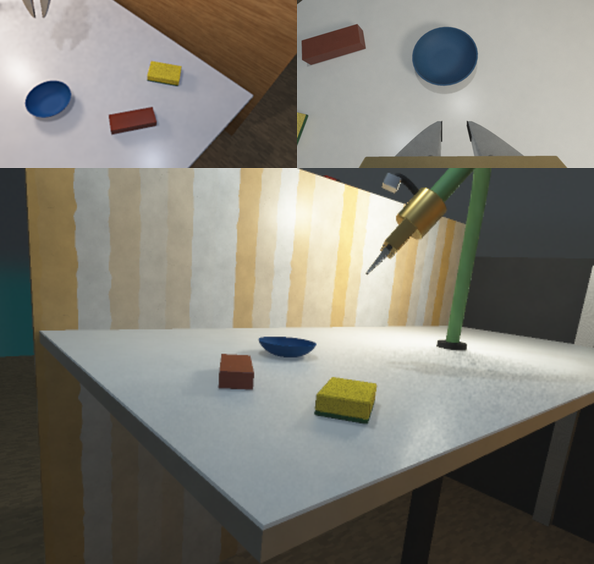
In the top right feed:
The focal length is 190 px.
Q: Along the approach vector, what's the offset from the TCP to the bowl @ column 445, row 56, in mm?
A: 253 mm
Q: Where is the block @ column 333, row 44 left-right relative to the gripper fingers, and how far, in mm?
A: Left by 249 mm
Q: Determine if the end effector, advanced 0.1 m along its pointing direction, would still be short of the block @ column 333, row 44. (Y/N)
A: Y
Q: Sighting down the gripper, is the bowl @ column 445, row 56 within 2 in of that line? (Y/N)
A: Y
